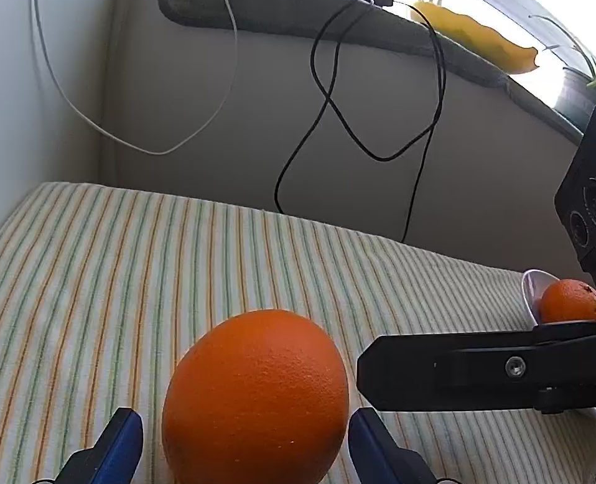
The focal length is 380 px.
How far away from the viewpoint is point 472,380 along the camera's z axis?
8.5cm

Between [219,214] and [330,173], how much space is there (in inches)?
10.02

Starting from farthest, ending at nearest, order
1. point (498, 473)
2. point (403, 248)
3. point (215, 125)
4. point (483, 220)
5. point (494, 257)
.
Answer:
point (494, 257), point (483, 220), point (215, 125), point (403, 248), point (498, 473)

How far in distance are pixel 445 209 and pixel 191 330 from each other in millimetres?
476

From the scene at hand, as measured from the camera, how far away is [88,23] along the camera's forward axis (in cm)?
26.9

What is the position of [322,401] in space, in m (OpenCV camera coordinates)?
(0.008, 0.046, 0.105)

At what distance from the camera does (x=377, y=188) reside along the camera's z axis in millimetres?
514

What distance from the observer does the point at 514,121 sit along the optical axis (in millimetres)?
473

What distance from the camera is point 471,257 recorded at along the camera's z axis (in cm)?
61.7

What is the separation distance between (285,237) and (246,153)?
221 millimetres

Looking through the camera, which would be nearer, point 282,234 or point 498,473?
point 498,473

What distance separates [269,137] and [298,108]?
0.161 ft

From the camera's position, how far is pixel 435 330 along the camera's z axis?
0.780 feet

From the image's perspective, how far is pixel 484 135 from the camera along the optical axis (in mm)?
485

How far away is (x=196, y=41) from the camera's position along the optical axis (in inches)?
14.43

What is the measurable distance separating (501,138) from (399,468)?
0.537 meters

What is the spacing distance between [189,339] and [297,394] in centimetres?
8.6

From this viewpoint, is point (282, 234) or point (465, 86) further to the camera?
point (465, 86)

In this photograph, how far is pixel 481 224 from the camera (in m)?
0.579

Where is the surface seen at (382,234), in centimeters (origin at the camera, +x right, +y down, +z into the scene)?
(12.6, -1.4, 56.1)

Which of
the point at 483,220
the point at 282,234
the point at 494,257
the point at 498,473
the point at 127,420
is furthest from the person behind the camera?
the point at 494,257

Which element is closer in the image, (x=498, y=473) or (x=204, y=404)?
(x=204, y=404)

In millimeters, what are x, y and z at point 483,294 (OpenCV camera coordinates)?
(161, 38, 303)
